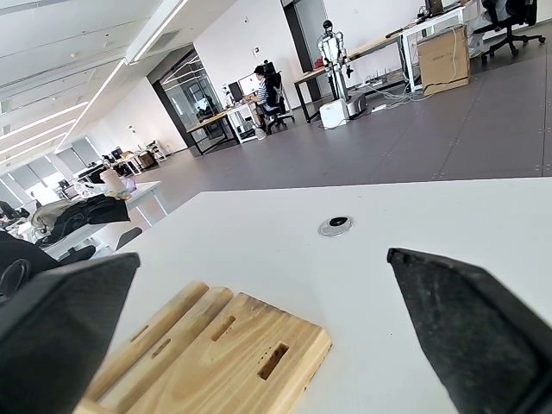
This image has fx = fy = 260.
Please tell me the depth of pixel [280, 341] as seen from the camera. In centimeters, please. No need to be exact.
24
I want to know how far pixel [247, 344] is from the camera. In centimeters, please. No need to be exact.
25
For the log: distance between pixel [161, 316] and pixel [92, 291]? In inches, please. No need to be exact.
12
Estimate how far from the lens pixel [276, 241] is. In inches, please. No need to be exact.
18
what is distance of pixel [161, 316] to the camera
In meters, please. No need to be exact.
0.34
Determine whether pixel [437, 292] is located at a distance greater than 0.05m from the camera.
yes
